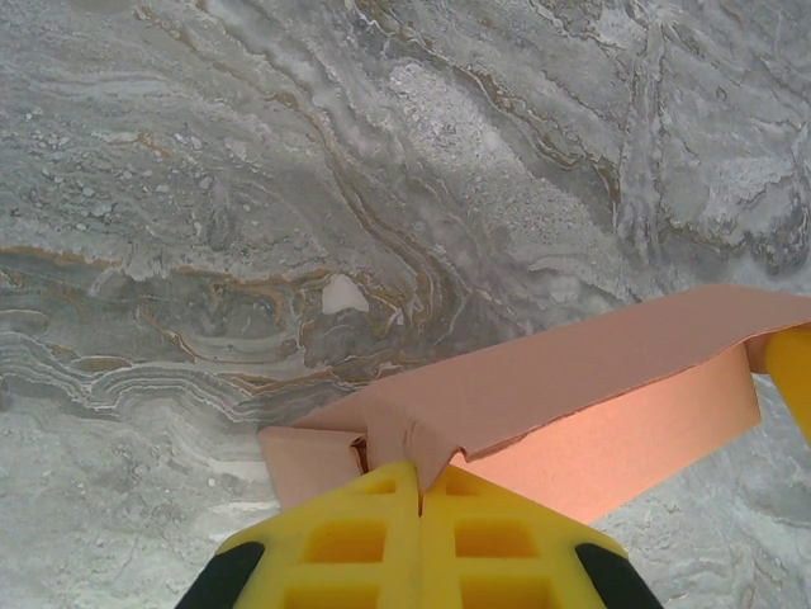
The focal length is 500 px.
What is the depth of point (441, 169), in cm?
25.6
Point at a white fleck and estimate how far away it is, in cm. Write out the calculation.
Position in the image: (342, 294)
Endpoints: (322, 294), (361, 294)
Size in pixels = 361 - 322 = 39 px
Real size ≈ 1.8 cm
Depth = focal length * real size / size in pixels = 500 * 1.8 / 39 = 23.1 cm
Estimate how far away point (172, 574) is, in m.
0.172
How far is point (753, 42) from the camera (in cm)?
44.3
